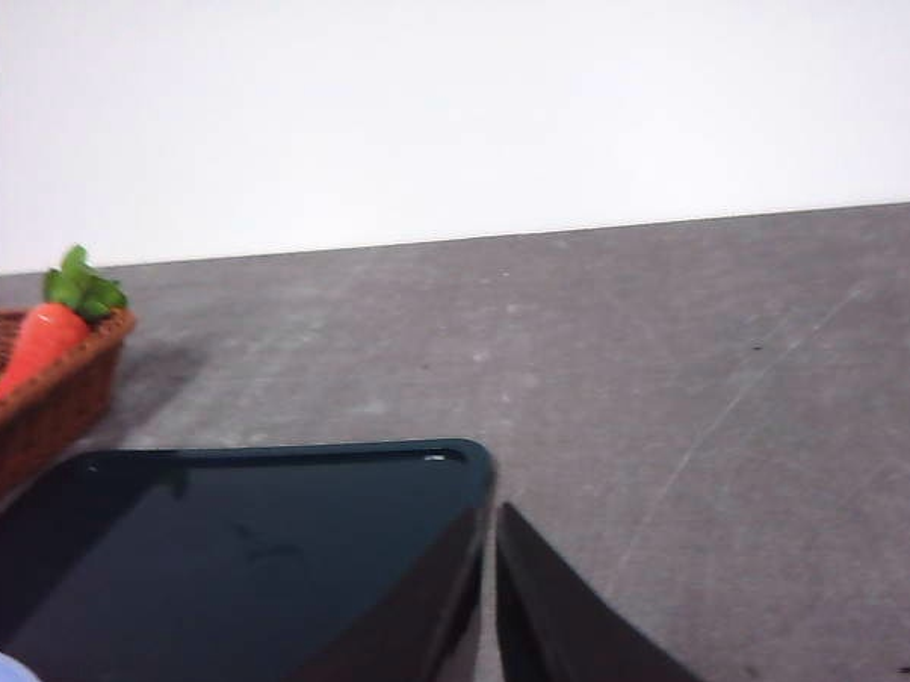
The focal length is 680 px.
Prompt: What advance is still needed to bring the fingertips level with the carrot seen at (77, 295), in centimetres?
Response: roughly 32.9 centimetres

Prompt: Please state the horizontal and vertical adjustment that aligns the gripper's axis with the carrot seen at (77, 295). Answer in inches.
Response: left 10.5 inches, then down 2.0 inches

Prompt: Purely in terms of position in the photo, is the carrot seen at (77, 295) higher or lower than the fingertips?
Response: higher

